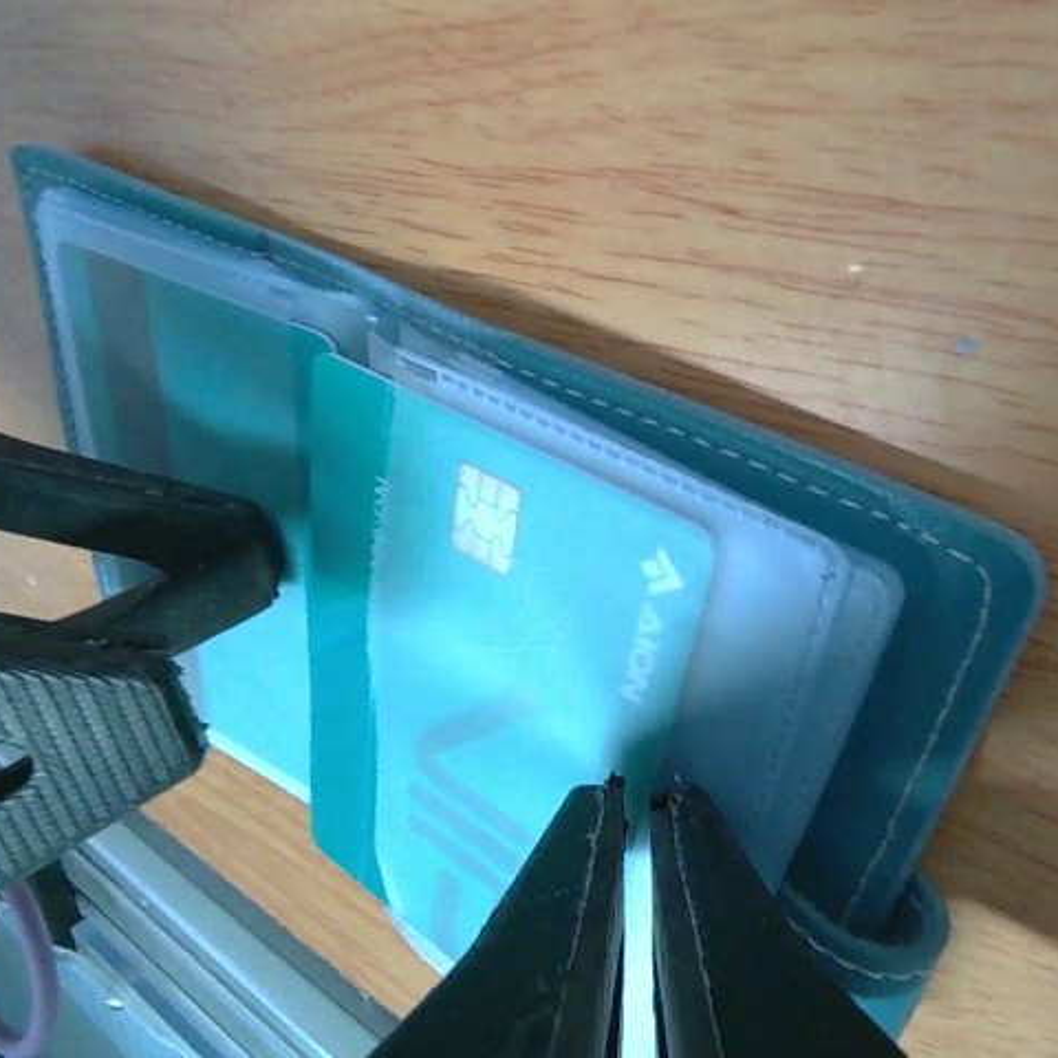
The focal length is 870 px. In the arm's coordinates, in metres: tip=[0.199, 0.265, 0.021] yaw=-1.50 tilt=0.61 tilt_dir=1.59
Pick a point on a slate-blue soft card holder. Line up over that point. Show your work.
Slate-blue soft card holder: at (856, 893)
Where the gripper would land: (640, 828)
Error right in the image ≈ 0.022 m
Error up in the image ≈ -0.003 m
Image right, in the arm's axes = (cos(yaw), sin(yaw)) = (cos(-1.50), sin(-1.50)) = (0.071, -0.997)
Image up, in the arm's axes = (-sin(yaw), cos(yaw)) = (0.997, 0.071)
Move = error right · image right + error up · image up = 0.022 · (0.071, -0.997) + (-0.003) · (0.997, 0.071) = (-0.001, -0.022) m
Target = tip + move = (0.199, 0.265) + (-0.001, -0.022) = (0.198, 0.243) m
Length of the move = √((-0.001)² + (-0.022)²) = 0.022 m
Lined up before the move (within 0.02 m)? 0.022 ≥ 0.02, so no
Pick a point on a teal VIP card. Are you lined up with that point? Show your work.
Teal VIP card: at (519, 596)
Where the gripper would land: (640, 828)
Error right in the image ≈ -0.017 m
Error up in the image ≈ 0.023 m
Image right, in the arm's axes = (cos(yaw), sin(yaw)) = (cos(-1.50), sin(-1.50)) = (0.071, -0.997)
Image up, in the arm's axes = (-sin(yaw), cos(yaw)) = (0.997, 0.071)
Move = error right · image right + error up · image up = -0.017 · (0.071, -0.997) + 0.023 · (0.997, 0.071) = (0.022, 0.019) m
Target = tip + move = (0.199, 0.265) + (0.022, 0.019) = (0.221, 0.284) m
Length of the move = √(0.022² + 0.019²) = 0.029 m
Lined up (within 0.02 m)? 0.029 ≥ 0.02, so no
